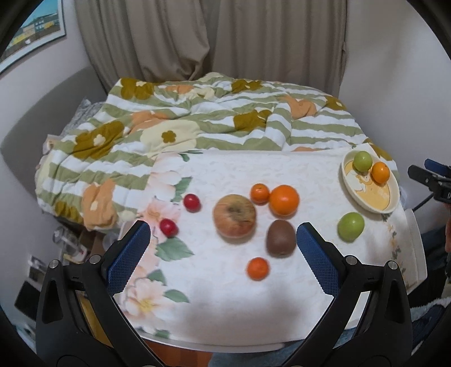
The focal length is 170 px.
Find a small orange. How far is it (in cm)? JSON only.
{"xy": [284, 198], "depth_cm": 28.5}
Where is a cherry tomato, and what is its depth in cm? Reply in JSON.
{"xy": [168, 227], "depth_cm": 27.8}
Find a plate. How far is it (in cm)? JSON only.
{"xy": [365, 191], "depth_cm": 31.4}
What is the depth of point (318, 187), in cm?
34.1
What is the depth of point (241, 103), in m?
0.914
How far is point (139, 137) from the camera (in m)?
0.722
